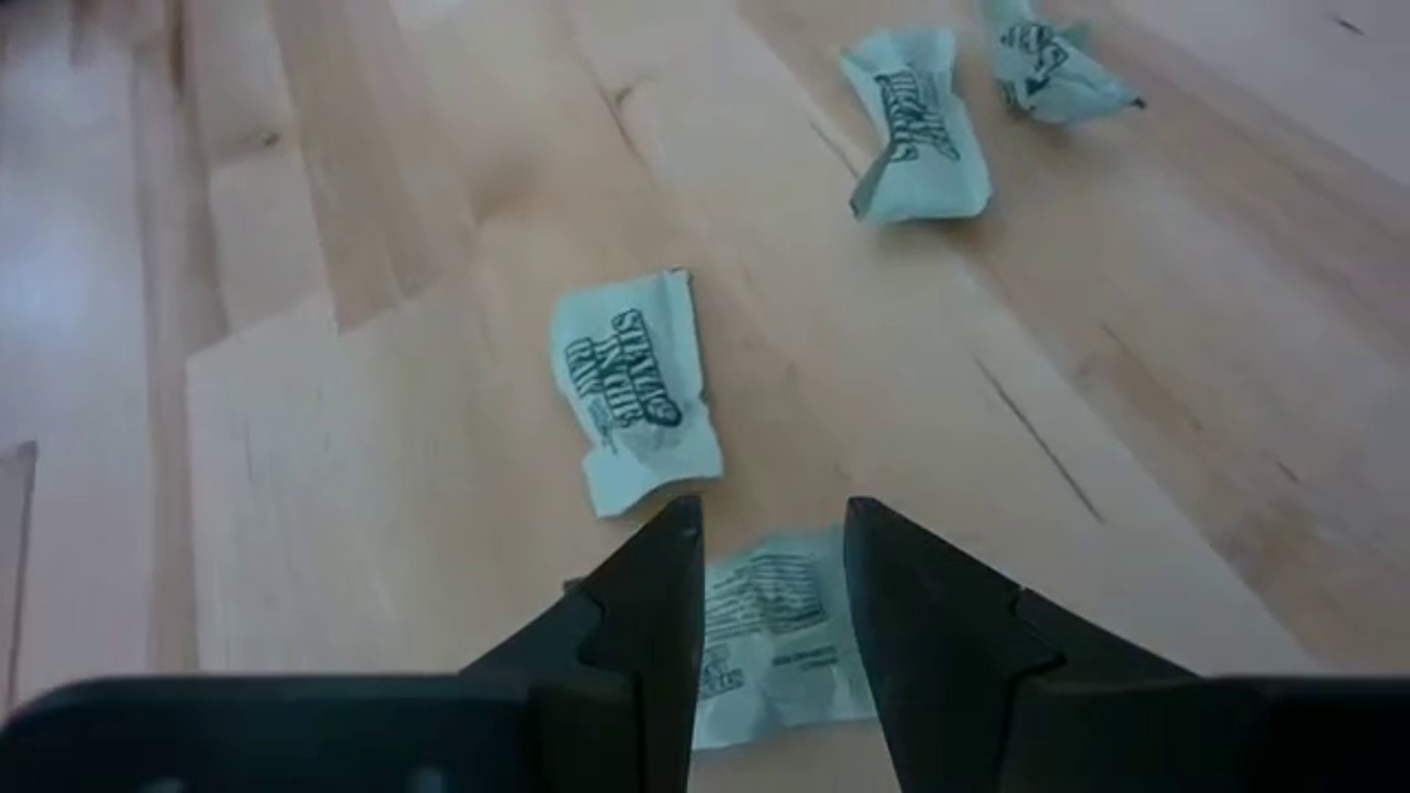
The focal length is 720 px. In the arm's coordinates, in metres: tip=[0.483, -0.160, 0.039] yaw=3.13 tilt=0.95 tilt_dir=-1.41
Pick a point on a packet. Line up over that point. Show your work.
Packet: pixel (769, 639)
Spot straight below the gripper: (789, 556)
Offset right in the image: about -0.004 m
Offset up in the image: about -0.012 m
Image right, in the arm's axes = (cos(yaw), sin(yaw)) = (cos(3.13), sin(3.13)) = (-1.000, 0.012)
Image up, in the arm's axes = (-sin(yaw), cos(yaw)) = (-0.012, -1.000)
Move = offset right * image right + offset up * image up = -0.004 * (-1.000, 0.012) + (-0.012) * (-0.012, -1.000) = (0.004, 0.012) m
Goal = tip + move = (0.483, -0.160) + (0.004, 0.012) = (0.487, -0.148) m
Length of the move = sqrt(0.004^2 + 0.012^2) = 0.013 m
Lined up before the move (within 0.02 m)? 0.013 < 0.02, so yes
